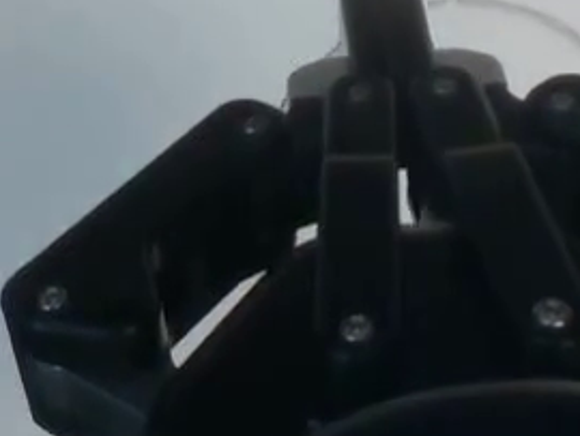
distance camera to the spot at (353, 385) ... 13.3 centimeters
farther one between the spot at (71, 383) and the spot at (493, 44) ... the spot at (493, 44)
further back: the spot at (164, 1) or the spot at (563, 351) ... the spot at (164, 1)
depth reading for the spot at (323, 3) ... 45.1 centimeters
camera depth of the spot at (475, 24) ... 45.6 centimeters
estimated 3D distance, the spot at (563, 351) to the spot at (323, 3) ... 33.3 centimeters
